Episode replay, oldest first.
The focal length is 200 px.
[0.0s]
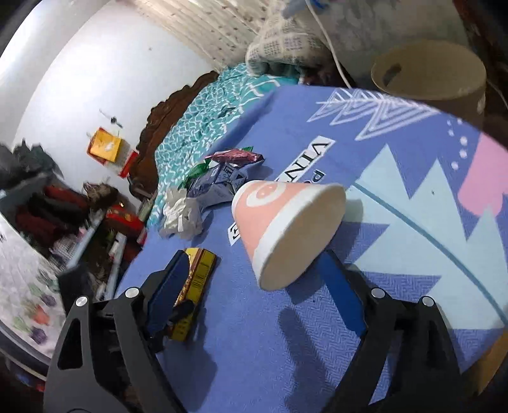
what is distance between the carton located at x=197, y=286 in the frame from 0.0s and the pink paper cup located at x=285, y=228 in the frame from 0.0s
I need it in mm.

160

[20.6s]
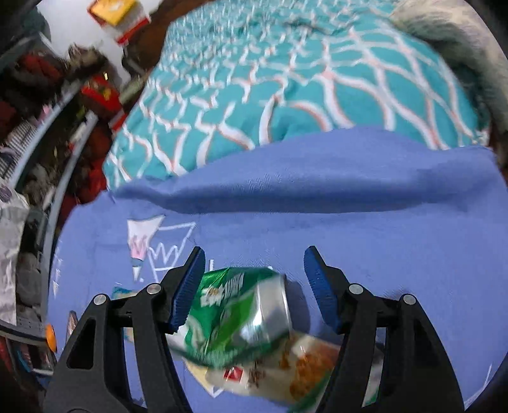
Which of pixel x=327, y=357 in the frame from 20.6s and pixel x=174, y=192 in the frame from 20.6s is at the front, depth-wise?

pixel x=327, y=357 in the frame from 20.6s

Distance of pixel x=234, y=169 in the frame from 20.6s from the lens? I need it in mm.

194

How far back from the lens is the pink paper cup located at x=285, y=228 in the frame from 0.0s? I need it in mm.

101

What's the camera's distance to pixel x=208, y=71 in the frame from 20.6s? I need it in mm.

455

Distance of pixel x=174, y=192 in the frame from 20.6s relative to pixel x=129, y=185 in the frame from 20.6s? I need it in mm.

119

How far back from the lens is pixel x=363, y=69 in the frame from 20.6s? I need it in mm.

190

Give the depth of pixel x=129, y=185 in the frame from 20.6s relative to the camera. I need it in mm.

264

